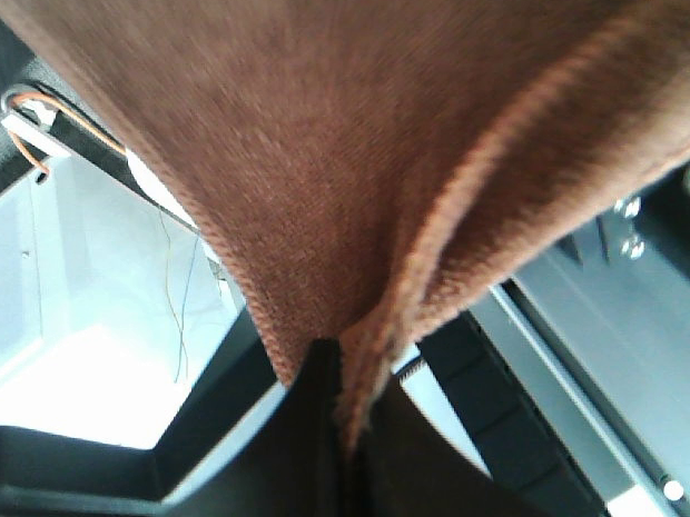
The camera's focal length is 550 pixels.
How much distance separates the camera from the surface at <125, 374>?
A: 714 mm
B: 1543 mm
A

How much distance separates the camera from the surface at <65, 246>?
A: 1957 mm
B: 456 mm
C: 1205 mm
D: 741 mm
D

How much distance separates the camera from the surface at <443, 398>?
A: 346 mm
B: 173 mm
A

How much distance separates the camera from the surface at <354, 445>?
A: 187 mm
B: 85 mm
B

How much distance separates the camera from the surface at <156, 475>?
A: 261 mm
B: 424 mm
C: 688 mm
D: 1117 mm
A

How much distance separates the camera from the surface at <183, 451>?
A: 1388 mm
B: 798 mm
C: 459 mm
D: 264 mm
D

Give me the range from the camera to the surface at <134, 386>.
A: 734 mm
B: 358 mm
A

